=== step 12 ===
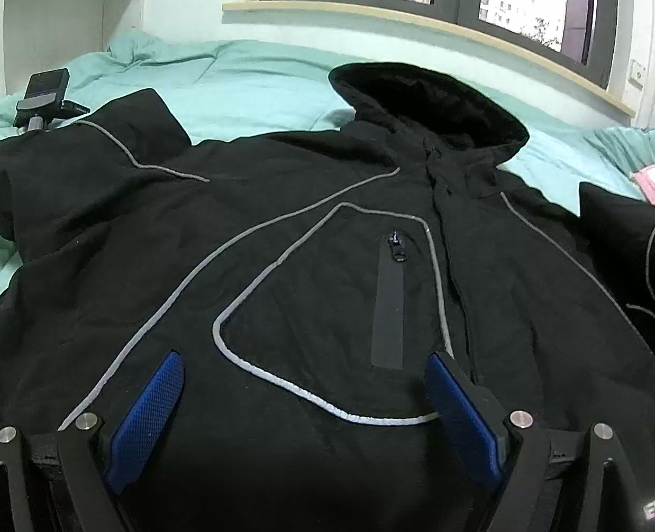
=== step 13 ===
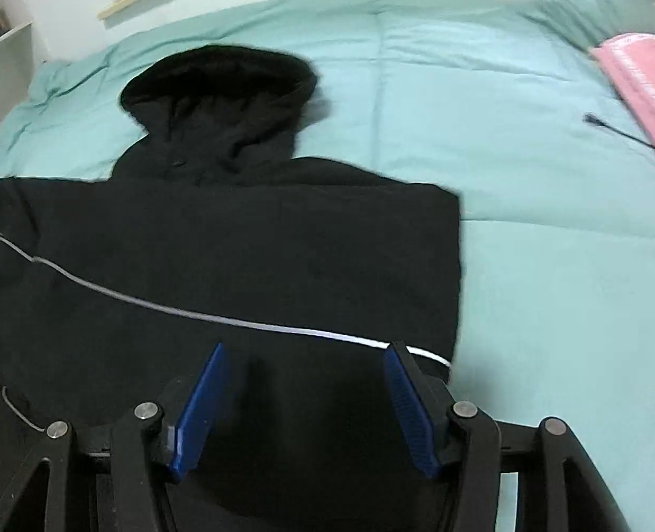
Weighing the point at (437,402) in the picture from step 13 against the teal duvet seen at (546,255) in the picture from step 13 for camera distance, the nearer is the point at (437,402) in the picture from step 13.
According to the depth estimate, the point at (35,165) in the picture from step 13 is eighteen inches from the camera.
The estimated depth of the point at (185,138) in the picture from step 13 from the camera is thirteen inches.
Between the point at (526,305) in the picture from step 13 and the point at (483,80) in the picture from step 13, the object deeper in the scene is the point at (483,80) in the picture from step 13.
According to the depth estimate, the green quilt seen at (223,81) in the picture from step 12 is twenty-four inches from the camera.
